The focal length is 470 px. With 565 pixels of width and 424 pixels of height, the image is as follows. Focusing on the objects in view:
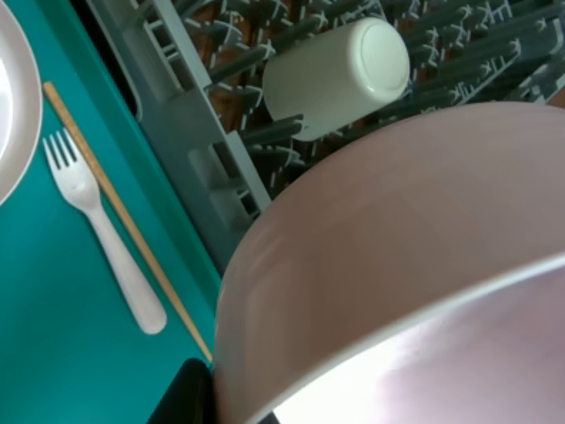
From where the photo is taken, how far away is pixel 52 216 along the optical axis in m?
0.296

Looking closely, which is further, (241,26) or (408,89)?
(408,89)

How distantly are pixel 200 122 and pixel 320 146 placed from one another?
16.3 centimetres

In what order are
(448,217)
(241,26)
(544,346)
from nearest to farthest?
(448,217)
(544,346)
(241,26)

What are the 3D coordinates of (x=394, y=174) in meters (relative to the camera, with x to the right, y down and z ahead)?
(0.018, -0.006, 0.080)

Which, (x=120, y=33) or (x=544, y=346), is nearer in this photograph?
(x=544, y=346)

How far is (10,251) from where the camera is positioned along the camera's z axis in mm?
280

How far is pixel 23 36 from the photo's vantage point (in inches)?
10.45

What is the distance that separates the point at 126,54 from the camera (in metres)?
0.285

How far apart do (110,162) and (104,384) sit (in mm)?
161

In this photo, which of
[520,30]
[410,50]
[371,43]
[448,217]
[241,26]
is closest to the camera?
[448,217]

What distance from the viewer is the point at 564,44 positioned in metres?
0.567

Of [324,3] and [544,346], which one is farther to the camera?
[324,3]

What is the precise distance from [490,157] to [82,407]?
0.323 m

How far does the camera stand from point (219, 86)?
14.26 inches

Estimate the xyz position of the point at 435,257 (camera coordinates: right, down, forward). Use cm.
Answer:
(2.0, 0.6, 6.5)

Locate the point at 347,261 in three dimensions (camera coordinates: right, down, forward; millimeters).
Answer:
(9, 8, 72)

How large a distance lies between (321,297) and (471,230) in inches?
0.88

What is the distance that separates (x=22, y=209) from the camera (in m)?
0.284

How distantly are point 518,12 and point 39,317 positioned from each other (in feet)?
1.971

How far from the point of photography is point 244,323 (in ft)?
0.266

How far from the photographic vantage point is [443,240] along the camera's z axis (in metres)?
0.067
